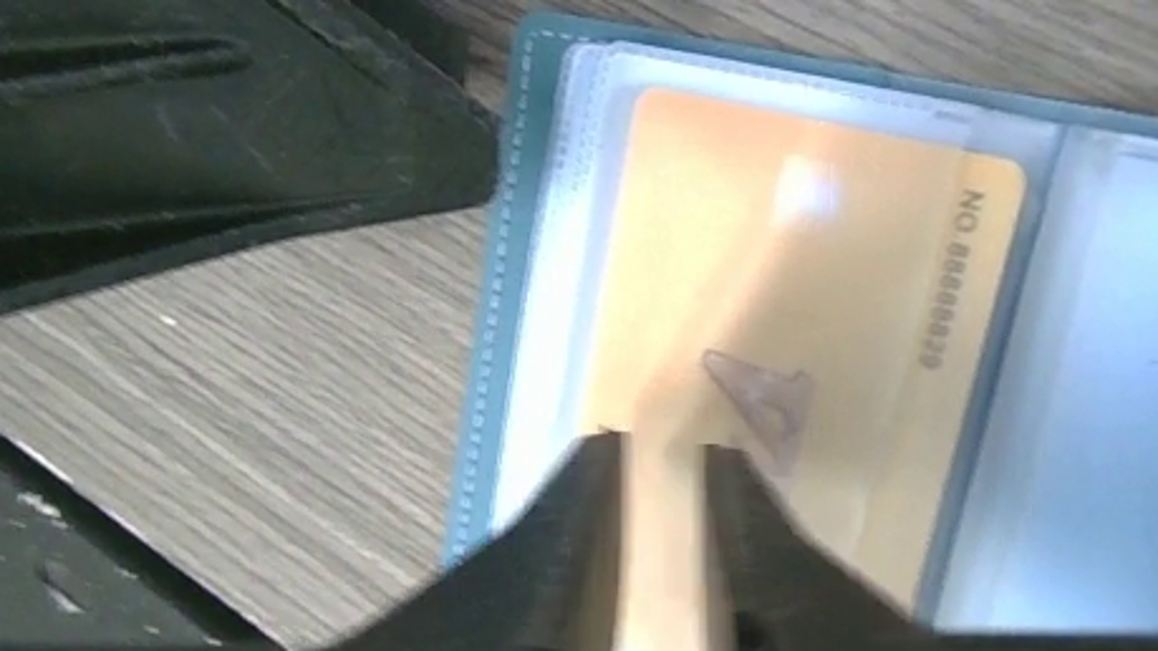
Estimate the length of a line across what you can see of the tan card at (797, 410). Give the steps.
Physical size ≈ 5.7 cm
Edge pixels: (589, 368), (954, 443)
Size in the image = √((954 - 589)² + (443 - 368)²) = 373 px
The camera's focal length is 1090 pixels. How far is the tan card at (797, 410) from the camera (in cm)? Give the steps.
Distance from the camera = focal length × physical size / size in the image = 1090 × 5.7 / 373 = 16.7 cm
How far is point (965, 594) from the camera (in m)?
0.156
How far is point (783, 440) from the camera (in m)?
0.162
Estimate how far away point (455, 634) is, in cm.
8.2
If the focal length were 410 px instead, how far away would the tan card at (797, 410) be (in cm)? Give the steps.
Distance from the camera = focal length × physical size / size in the image = 410 × 5.7 / 373 = 6.3 cm
